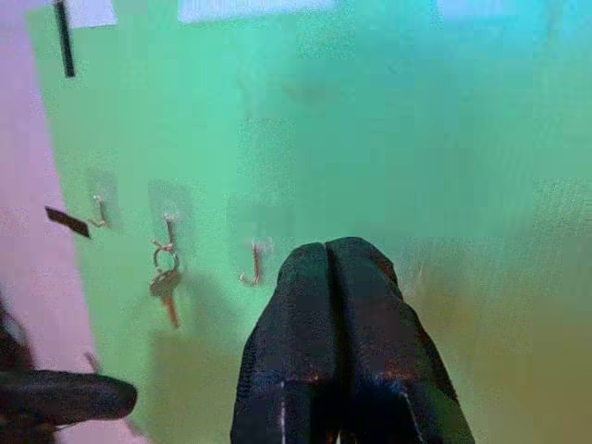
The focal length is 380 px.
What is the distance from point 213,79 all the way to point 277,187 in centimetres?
6.9

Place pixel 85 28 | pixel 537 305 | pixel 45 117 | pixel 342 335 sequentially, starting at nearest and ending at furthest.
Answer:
pixel 342 335
pixel 537 305
pixel 85 28
pixel 45 117

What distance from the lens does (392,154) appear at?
0.491ft

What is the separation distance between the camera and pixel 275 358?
0.061 m

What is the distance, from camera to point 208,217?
23.4 centimetres

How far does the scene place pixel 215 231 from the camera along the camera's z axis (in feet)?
0.768

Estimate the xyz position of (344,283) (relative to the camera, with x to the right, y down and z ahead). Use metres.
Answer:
(0.010, 0.013, 0.076)

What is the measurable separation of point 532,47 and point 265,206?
0.134 meters

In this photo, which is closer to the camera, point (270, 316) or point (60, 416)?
point (270, 316)

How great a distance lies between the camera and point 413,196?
149mm

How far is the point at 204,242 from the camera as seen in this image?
244mm

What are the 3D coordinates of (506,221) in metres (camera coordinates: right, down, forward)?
(0.075, 0.001, 0.132)

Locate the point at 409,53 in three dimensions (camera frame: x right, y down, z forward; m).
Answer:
(0.042, -0.061, 0.137)

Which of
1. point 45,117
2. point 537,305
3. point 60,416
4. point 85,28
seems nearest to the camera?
point 537,305

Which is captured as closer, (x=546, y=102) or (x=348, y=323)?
(x=348, y=323)

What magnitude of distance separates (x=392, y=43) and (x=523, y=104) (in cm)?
5.1

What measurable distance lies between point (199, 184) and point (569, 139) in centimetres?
18.5

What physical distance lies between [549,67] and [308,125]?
0.093m

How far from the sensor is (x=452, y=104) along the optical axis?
0.433 feet

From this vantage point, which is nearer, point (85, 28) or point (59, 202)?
point (85, 28)

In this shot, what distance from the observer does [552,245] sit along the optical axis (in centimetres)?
12.5

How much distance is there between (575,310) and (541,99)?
7.2cm

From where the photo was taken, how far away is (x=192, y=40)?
204 mm
